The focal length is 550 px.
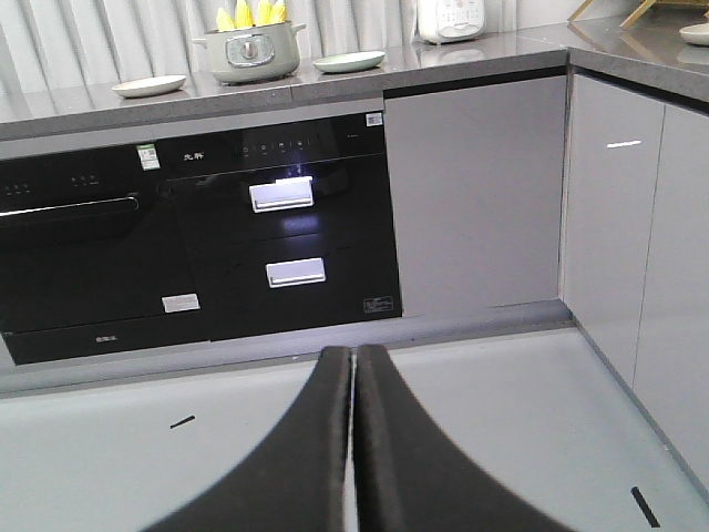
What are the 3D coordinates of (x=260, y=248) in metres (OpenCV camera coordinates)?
(-0.263, -0.004, 1.546)

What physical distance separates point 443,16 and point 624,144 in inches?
31.71

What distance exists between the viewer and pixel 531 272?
161.2cm

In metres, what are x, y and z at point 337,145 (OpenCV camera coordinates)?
(-0.045, -0.272, 1.428)

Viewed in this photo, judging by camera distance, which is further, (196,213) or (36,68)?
(36,68)

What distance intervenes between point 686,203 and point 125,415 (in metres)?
1.472

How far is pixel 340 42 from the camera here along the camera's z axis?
191.9cm

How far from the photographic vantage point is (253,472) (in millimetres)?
71

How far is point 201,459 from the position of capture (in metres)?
1.377

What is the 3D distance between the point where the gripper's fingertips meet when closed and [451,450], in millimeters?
44

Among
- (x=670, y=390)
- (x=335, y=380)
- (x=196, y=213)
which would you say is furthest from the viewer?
(x=196, y=213)

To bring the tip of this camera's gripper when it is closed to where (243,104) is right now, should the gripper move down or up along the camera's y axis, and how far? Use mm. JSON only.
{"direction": "up", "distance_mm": 391}

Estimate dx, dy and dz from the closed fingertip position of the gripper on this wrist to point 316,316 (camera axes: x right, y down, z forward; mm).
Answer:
(-115, 169, 1532)

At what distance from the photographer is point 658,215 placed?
3.373 ft

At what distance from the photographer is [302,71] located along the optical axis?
1568mm

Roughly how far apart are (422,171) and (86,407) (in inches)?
46.76

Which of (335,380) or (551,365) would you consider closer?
(335,380)

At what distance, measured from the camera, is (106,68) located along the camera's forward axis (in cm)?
192.8

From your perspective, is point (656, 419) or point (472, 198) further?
point (472, 198)

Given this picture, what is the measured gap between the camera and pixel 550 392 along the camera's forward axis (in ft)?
4.689

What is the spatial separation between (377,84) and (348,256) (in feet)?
1.580

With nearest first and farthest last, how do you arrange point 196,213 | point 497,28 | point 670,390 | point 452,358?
1. point 670,390
2. point 196,213
3. point 452,358
4. point 497,28

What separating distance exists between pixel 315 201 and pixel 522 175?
55.9 cm

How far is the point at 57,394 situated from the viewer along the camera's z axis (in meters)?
1.710

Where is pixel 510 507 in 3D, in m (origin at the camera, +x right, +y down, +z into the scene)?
(0.018, 0.030, 0.064)

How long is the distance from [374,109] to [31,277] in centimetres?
105.4

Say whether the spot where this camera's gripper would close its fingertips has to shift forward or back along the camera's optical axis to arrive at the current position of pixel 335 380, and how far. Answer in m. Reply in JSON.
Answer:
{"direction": "back", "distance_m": 0.022}
